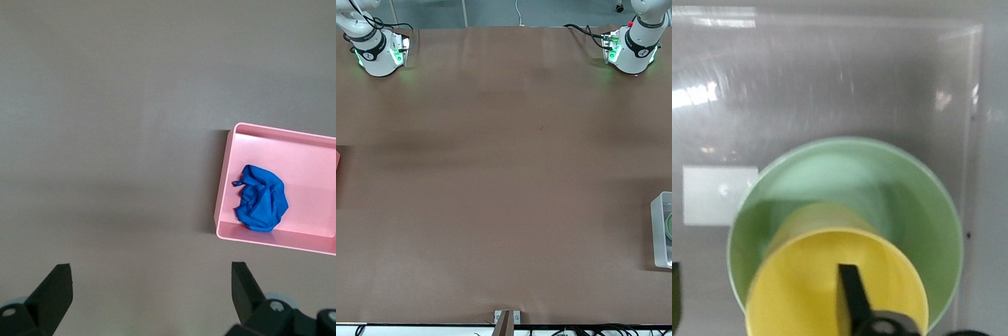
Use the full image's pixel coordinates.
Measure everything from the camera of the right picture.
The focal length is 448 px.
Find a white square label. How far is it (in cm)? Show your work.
Location: (715, 197)
Edge pixels: (719, 226), (720, 166)
Size in the image = sqrt((720 - 719)**2 + (226 - 166)**2) = 60 px
Real size ~ 3.7 cm
Distance from the camera = focal length * real size / size in the image = 448 * 3.7 / 60 = 27.6 cm
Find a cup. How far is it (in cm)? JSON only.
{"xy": [810, 311], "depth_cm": 24.1}
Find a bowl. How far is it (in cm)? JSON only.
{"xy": [874, 186], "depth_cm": 26.5}
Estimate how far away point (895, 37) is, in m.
0.261
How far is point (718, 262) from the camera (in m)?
0.273
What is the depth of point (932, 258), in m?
0.240
